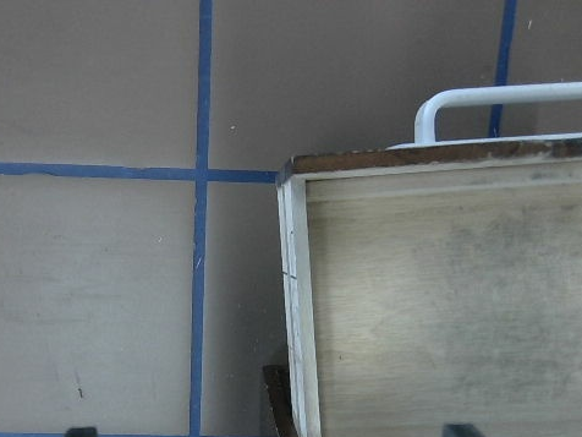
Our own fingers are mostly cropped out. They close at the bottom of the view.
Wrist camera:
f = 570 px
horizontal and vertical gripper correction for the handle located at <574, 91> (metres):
0.185 to the right and 0.117 up
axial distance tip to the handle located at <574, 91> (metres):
0.204
